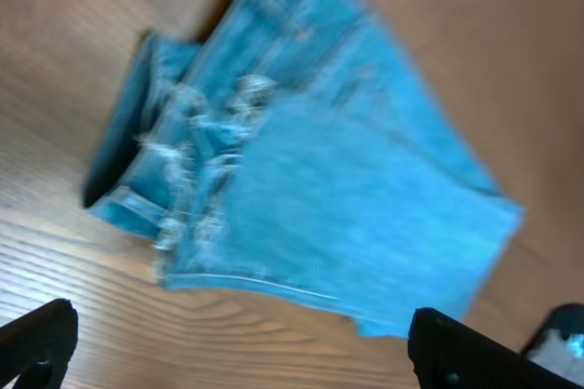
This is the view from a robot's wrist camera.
Relative to where the hand is now, is the denim at (x=286, y=163) left or right? Right.
